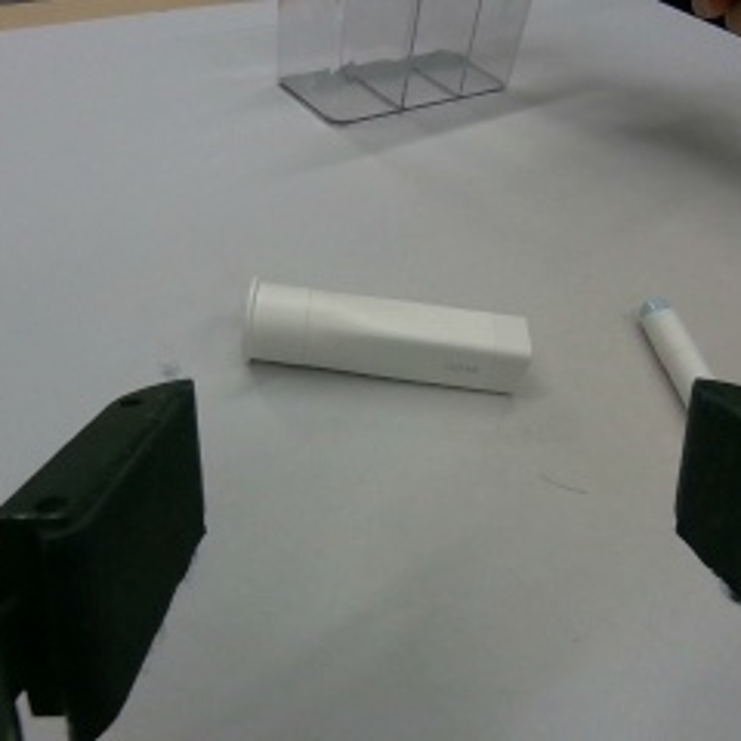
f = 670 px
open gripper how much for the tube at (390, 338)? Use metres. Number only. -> 0.025
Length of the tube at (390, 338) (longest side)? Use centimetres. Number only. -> 8.7
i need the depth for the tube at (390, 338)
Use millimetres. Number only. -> 203
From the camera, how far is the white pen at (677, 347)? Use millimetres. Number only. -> 232
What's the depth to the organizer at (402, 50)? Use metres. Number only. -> 0.326
